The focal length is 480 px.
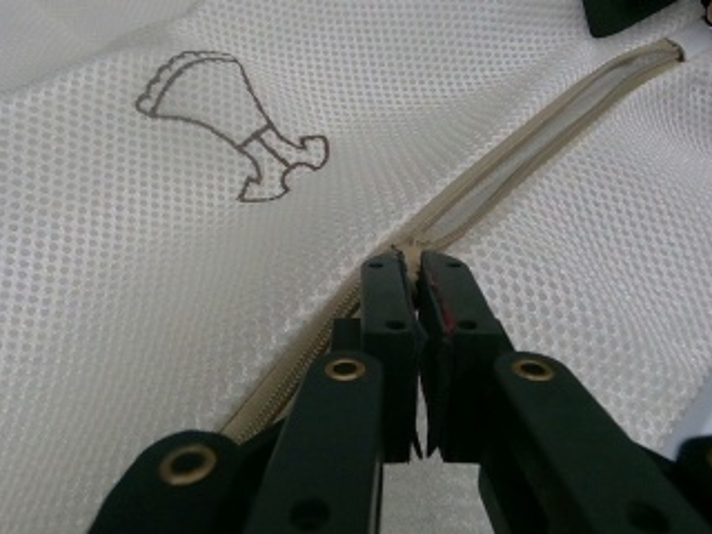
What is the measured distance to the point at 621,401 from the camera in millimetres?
131

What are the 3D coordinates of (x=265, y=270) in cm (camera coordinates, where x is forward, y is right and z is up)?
(15.0, -2.8, -0.1)

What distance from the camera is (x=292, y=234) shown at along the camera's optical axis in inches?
6.56

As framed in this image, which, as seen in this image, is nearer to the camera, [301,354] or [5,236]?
[301,354]

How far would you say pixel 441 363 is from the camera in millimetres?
78

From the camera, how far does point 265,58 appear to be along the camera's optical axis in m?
0.216

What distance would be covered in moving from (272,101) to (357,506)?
0.635 feet

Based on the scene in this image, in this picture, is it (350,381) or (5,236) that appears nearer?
(350,381)

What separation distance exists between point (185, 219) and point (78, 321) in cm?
5.1

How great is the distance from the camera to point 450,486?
10.1cm

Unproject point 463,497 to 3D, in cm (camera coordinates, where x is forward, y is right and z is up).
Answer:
(10.1, 2.3, -4.9)

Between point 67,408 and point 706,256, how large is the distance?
0.218 meters

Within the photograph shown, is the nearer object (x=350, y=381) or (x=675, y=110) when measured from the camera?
(x=350, y=381)

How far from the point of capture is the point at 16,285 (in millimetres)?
149

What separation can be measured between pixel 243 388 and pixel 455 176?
10.4cm

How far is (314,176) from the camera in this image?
199 mm

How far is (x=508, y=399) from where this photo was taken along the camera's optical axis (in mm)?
64

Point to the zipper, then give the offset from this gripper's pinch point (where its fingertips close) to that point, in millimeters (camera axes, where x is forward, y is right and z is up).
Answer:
(515, 167), offset (64, 47, 44)
